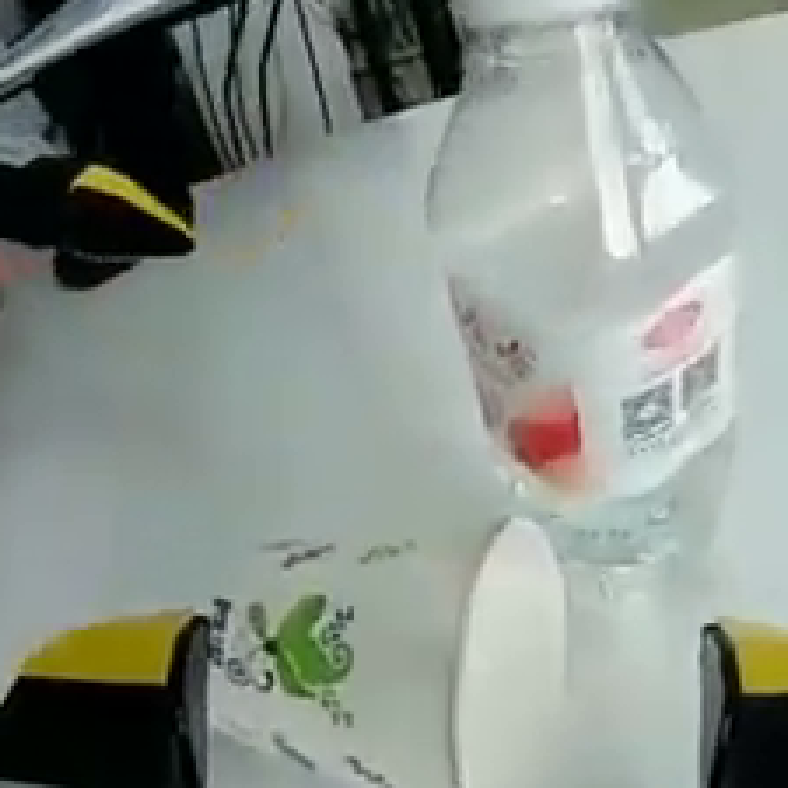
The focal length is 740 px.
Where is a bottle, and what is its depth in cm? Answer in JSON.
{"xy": [576, 197], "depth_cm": 11.7}
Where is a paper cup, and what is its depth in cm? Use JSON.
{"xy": [390, 663], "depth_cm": 13.1}
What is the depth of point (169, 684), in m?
0.084
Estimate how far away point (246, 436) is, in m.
0.289
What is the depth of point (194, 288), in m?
0.392
